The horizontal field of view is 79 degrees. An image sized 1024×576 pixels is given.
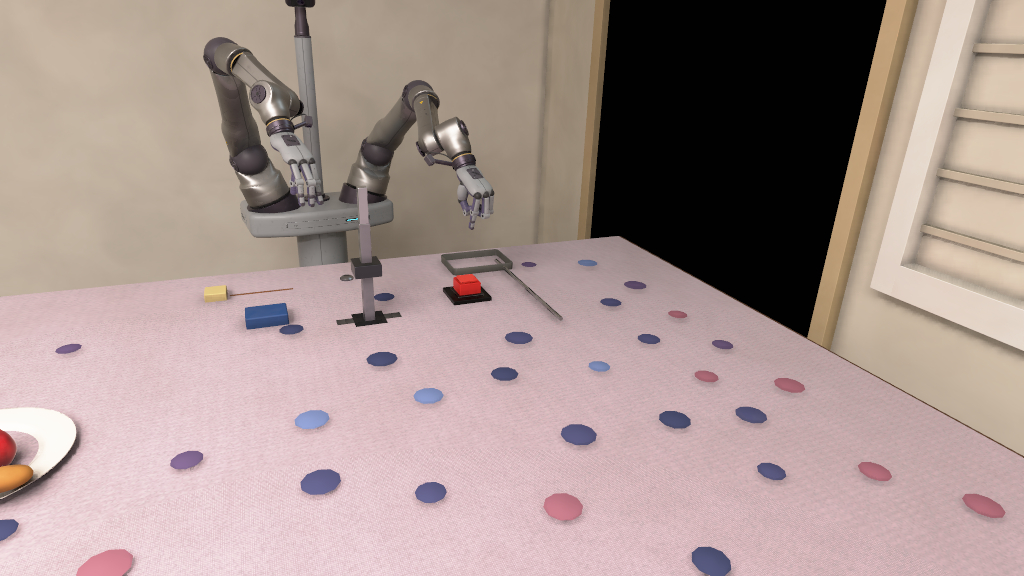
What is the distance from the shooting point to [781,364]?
1312 millimetres

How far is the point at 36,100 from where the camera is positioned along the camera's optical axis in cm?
240.7

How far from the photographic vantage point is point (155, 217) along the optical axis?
8.894 ft

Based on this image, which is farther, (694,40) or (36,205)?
(36,205)

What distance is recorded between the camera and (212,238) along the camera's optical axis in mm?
2831

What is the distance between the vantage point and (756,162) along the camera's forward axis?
189.8 cm

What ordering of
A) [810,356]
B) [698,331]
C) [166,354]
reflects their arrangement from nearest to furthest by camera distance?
[166,354] < [810,356] < [698,331]

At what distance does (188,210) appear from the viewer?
9.026 feet

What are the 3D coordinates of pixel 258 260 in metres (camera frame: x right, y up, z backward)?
(-1.197, 0.130, -2.944)

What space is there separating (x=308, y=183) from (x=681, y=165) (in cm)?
134.6

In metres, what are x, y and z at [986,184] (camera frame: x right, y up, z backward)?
(0.994, 0.217, -1.306)

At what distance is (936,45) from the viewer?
52.47 inches

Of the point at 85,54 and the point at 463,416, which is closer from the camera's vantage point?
the point at 463,416

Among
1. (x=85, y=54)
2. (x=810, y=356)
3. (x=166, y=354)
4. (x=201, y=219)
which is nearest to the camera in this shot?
(x=166, y=354)

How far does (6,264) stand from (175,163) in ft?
2.562

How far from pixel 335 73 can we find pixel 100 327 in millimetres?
1759

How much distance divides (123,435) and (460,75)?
2.378m

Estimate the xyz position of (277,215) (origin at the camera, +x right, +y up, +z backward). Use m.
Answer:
(-0.753, 0.233, -2.000)

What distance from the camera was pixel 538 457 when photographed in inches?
39.21

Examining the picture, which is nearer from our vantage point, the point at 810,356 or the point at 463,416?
the point at 463,416

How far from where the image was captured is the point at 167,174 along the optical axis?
105.08 inches

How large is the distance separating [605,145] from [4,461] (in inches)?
89.90

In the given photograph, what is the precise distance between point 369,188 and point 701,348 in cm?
129.0
